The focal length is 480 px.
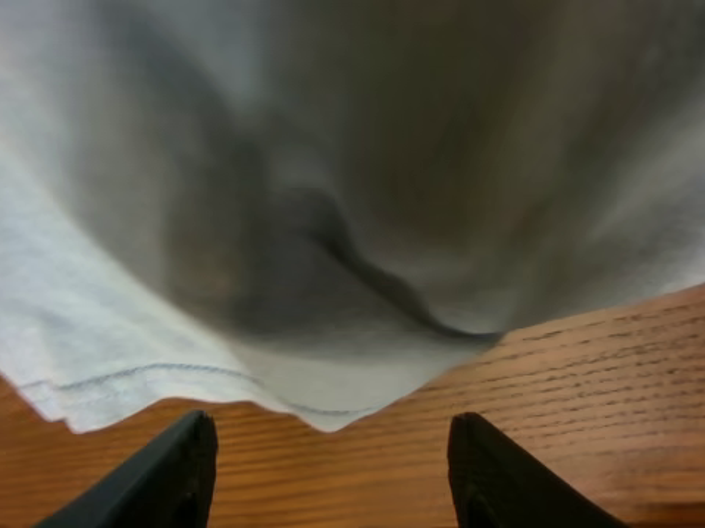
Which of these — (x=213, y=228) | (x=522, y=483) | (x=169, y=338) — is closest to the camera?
(x=522, y=483)

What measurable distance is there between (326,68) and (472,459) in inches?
2.69

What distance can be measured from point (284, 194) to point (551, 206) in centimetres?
4.5

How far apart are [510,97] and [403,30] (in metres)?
0.018

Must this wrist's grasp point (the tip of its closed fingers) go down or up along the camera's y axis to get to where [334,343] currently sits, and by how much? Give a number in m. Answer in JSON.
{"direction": "up", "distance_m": 0.019}

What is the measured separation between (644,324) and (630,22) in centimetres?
5.9

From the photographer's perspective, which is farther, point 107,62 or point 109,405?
point 109,405

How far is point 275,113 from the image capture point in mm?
77

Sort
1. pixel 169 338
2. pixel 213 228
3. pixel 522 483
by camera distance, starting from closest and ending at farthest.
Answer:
1. pixel 522 483
2. pixel 213 228
3. pixel 169 338

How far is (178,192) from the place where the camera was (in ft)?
0.287

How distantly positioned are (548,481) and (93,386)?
0.118 metres

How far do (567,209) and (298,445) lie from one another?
10.6 centimetres

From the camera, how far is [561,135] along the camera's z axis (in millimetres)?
73

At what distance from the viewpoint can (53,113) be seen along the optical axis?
0.263ft

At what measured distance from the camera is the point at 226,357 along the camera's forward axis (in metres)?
0.113

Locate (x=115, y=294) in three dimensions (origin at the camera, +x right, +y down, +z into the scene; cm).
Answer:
(-5.5, 0.7, 10.8)

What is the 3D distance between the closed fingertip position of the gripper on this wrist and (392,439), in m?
0.046

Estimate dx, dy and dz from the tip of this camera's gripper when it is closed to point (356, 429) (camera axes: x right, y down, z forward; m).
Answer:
(0.006, 0.012, 0.040)

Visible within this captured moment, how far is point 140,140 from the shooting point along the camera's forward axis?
8.2 centimetres

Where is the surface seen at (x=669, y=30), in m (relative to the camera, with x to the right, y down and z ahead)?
(0.042, -0.031, 0.064)

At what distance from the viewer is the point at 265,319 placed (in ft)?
0.315

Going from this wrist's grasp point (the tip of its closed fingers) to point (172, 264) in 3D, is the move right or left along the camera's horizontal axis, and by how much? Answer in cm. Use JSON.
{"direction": "left", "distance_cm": 3.2}

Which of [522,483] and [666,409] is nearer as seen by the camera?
[522,483]

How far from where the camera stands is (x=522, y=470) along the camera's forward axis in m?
0.069

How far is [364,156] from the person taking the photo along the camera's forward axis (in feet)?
0.259

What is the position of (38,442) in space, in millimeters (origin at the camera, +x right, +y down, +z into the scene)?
(-120, 68, 175)
